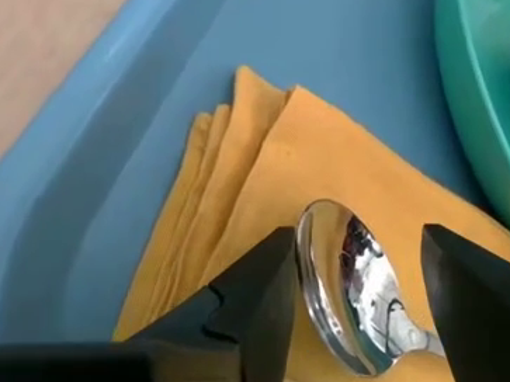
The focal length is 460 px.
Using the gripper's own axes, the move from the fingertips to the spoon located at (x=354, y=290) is 0.1 centimeters right, 1.5 centimeters down and 0.0 centimeters forward.
